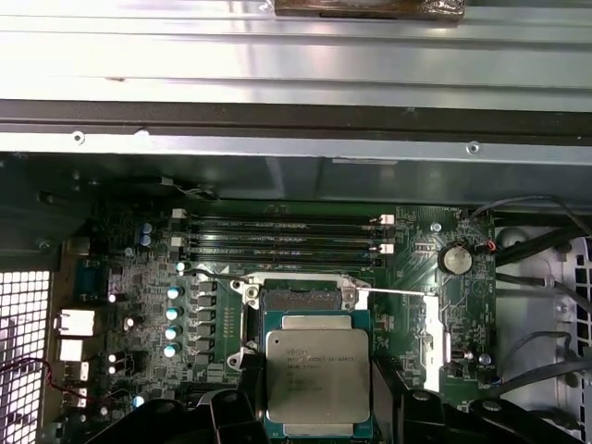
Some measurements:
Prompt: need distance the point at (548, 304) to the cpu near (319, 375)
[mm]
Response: 226

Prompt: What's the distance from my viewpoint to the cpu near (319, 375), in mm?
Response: 148

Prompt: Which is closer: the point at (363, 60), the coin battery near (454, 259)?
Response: coin battery near (454, 259)

